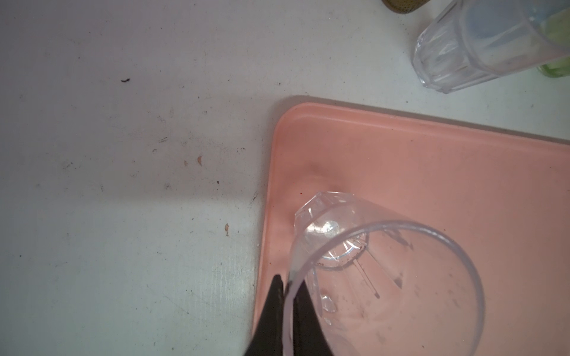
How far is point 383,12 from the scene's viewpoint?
0.200 m

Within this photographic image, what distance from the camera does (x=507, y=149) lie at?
215 millimetres

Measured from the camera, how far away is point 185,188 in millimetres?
179

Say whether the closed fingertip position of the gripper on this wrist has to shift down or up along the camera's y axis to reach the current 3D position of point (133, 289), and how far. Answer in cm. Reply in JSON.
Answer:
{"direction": "down", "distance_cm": 4.3}

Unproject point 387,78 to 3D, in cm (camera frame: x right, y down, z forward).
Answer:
(10.1, -9.1, 20.1)

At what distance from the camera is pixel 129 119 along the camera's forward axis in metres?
0.174

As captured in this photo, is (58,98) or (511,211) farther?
(511,211)

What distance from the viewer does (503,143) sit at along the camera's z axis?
21.3 cm

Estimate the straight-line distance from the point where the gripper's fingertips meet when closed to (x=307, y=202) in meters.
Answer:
0.100

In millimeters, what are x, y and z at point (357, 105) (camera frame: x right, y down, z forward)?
(70, -65, 198)

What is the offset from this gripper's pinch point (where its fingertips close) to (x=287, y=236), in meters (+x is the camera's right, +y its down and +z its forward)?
(0.002, 0.003, 0.092)

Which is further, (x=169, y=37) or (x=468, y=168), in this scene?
(x=468, y=168)

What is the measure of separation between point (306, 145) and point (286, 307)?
0.137 meters

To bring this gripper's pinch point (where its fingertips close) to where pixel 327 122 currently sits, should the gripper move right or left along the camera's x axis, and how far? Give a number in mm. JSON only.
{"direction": "right", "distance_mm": 40}

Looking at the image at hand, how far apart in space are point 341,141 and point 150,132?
6.82 inches

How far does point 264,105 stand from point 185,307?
0.613 feet

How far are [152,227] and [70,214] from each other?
6.6 centimetres

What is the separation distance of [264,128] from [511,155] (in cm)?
26.7

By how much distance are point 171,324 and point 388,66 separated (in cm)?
30.9

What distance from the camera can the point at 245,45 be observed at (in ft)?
0.604

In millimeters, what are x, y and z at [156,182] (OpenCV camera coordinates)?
(-115, 6, 177)

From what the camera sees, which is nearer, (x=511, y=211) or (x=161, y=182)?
(x=161, y=182)

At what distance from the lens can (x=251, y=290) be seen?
0.187 meters

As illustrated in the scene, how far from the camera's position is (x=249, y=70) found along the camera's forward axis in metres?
0.185

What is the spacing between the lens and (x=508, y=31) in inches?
4.93
